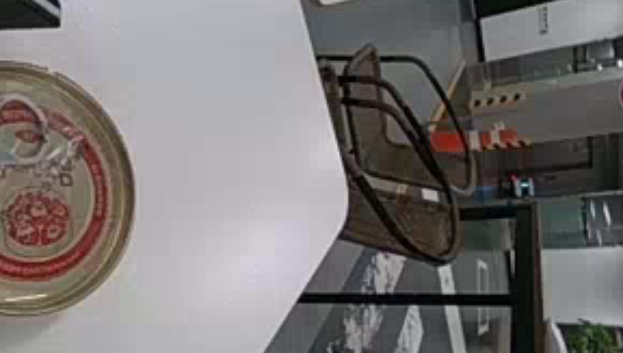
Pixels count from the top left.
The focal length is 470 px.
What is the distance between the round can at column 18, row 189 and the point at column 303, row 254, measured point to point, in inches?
Estimated: 9.5in.
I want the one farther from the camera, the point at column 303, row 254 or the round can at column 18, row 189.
My answer is the point at column 303, row 254.
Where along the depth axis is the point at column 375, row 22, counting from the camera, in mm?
Estimated at 3378mm.
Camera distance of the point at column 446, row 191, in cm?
146.5cm, roughly.
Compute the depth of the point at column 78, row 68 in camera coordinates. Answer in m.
It's 0.193m away.
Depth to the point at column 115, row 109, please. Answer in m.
Roughly 0.208m from the viewpoint.
